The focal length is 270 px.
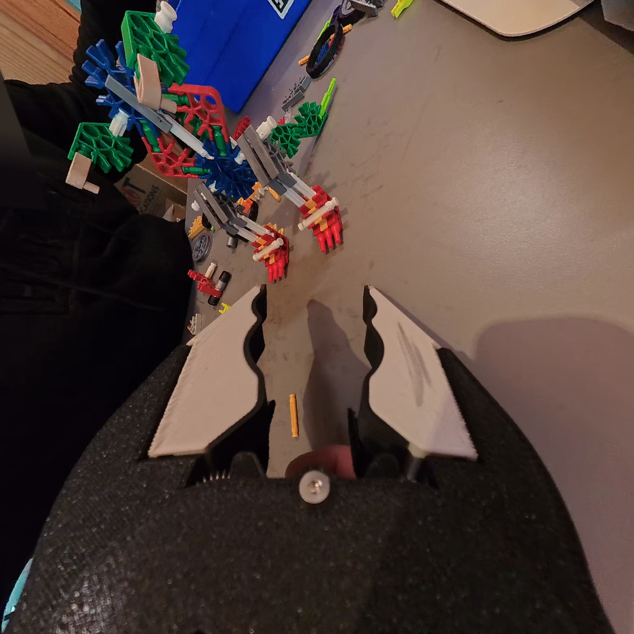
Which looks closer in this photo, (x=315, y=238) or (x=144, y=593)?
(x=144, y=593)

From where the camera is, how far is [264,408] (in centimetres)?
7.3

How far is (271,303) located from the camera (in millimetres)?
219

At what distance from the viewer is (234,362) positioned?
0.09 m

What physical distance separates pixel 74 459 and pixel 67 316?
4.94 inches

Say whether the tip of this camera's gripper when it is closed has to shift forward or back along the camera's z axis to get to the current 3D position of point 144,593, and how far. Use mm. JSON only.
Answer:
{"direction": "back", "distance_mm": 113}

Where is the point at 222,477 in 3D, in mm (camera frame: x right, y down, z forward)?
(-23, 39, 65)

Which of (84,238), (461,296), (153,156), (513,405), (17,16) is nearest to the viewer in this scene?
(513,405)

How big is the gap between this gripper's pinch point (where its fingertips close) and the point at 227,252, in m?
0.18

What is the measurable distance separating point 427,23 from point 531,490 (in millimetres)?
267

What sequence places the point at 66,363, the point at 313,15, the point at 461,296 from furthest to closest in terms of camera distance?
the point at 313,15
the point at 66,363
the point at 461,296

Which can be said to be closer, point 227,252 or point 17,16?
point 227,252

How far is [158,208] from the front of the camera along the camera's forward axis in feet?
9.29

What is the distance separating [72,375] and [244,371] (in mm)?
245

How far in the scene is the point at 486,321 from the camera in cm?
11.4

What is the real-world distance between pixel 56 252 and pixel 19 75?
2.168ft

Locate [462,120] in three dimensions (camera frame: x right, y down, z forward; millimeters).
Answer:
(79, -108, 145)

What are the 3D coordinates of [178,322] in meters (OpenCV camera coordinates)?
(-0.168, 0.007, 0.324)

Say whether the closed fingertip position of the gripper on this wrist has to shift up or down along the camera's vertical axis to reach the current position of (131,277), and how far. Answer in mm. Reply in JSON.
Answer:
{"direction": "up", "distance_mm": 28}

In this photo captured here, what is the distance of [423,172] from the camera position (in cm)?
15.4

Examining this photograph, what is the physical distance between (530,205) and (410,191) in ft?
0.20

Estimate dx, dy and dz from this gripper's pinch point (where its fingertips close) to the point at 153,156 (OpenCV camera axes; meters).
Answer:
(-0.098, -0.081, 0.005)

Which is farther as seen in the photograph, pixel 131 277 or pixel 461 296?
pixel 131 277

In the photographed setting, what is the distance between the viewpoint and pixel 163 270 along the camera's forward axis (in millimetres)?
320

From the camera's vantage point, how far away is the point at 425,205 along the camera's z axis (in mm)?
148

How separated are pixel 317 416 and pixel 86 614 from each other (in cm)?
12.9

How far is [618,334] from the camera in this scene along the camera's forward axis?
88 millimetres
